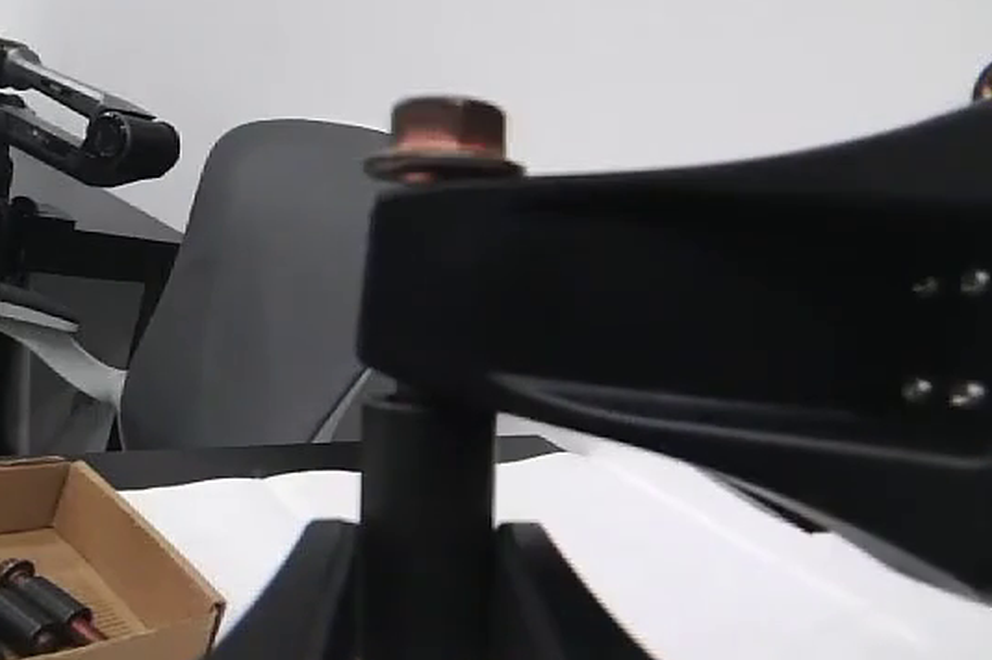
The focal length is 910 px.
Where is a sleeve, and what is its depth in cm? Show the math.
Position in the image: (429, 529)
Opposite edges: (359, 536), (491, 539)
Size in pixels = √((491 − 359)² + (539 − 536)²) = 132 px
True size ≈ 1.6 cm
Depth = focal length × true size / size in pixels = 910 × 1.6 / 132 = 11.0 cm
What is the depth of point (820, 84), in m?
0.773
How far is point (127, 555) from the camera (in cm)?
46.4
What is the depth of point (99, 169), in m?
1.108
